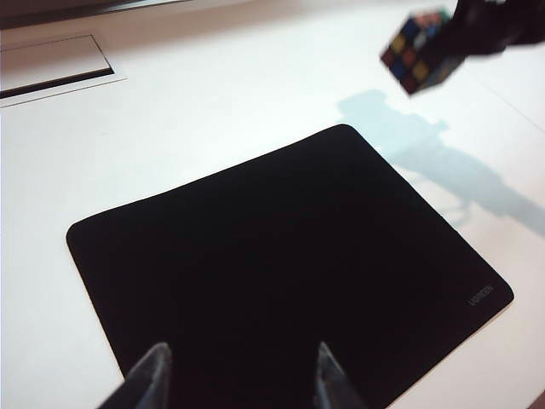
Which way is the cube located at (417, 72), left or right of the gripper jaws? right
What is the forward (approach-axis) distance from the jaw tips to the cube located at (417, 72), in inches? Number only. 13.0
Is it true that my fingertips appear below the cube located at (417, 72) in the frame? yes
